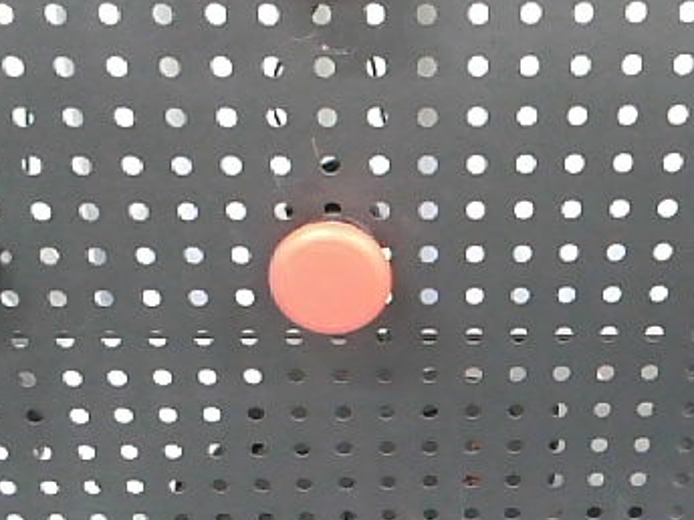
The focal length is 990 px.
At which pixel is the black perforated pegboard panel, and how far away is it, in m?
(309, 319), 0.319 m
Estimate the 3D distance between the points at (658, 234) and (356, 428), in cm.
12.9
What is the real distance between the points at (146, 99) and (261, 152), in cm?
3.8
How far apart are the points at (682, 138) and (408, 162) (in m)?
0.088
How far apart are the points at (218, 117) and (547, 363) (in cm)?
13.9
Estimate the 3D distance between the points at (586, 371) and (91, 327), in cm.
17.4
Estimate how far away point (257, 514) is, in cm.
38.0
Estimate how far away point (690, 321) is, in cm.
34.6
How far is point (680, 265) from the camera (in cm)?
33.6
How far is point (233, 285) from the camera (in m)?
0.337
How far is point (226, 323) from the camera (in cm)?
34.4
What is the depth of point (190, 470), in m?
0.370
